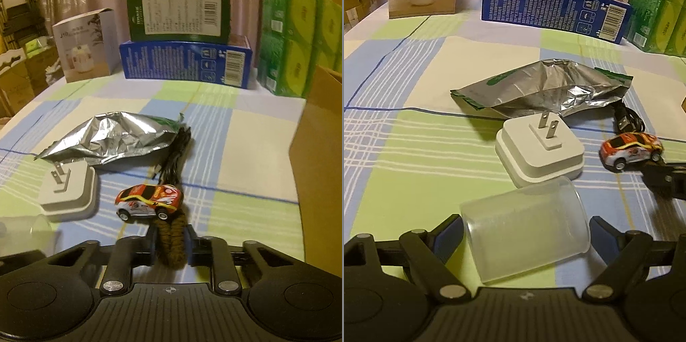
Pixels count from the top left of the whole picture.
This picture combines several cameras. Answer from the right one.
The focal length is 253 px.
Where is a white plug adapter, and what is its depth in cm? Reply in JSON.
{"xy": [540, 151], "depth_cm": 19.2}
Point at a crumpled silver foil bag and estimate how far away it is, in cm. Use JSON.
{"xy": [544, 91], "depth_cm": 23.7}
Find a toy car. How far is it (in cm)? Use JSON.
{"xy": [631, 149], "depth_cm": 21.2}
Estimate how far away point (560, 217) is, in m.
0.144
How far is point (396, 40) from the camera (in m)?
0.324
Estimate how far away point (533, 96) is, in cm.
22.9
